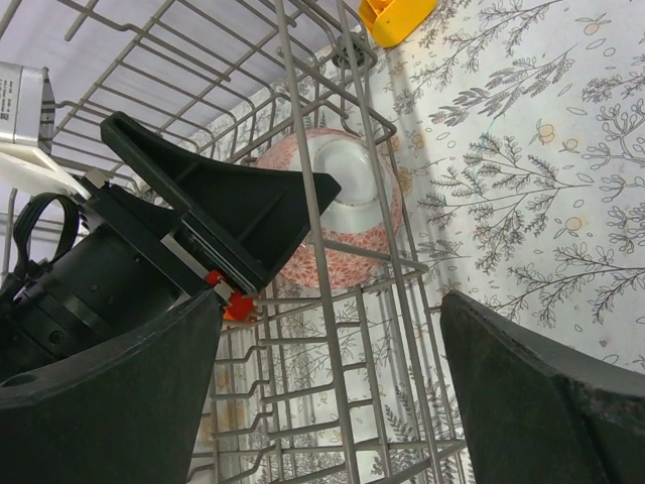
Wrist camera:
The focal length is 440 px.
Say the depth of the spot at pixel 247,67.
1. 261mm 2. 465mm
2
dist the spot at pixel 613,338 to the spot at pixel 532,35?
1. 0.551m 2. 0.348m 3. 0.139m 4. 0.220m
4
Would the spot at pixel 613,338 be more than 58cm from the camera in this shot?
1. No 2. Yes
1
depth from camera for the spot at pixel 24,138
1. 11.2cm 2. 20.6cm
2
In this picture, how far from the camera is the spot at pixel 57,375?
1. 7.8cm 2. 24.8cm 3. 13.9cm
1
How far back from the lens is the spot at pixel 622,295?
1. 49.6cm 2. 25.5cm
2
